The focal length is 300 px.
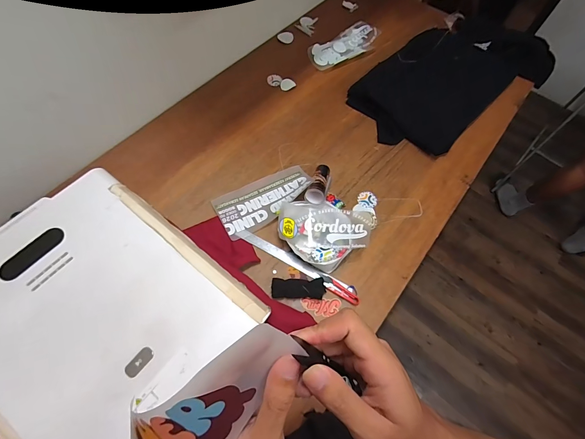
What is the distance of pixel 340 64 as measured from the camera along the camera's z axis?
113.6 cm

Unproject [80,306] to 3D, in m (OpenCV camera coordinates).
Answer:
(-0.373, 0.152, 0.534)

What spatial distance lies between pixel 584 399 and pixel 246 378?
1963 mm

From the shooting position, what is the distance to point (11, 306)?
1.741ft

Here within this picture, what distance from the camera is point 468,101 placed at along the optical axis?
4.450 feet

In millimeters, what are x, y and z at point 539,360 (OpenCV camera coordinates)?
(1178, 670, 1448)

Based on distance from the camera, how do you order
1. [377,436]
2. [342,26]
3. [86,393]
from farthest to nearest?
[342,26], [86,393], [377,436]

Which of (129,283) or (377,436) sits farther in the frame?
(129,283)

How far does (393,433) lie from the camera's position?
19.4 centimetres

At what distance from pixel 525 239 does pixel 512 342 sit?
0.602 meters

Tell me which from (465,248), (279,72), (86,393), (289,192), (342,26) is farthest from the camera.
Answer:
(465,248)

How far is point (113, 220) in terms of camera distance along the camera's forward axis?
61.8 cm

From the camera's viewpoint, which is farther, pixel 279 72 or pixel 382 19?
pixel 382 19

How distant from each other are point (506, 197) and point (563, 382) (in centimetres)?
95.7

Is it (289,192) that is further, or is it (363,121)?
(363,121)

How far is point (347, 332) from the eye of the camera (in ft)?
0.658

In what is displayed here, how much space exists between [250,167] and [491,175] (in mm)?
1615

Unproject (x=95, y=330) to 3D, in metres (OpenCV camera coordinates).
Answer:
(-0.338, 0.189, 0.521)

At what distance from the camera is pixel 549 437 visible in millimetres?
1325

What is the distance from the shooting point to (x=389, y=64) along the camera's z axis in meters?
1.079

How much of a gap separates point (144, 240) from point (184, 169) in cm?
36.1

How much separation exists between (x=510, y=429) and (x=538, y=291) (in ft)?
2.272

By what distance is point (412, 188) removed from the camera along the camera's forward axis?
35.33 inches
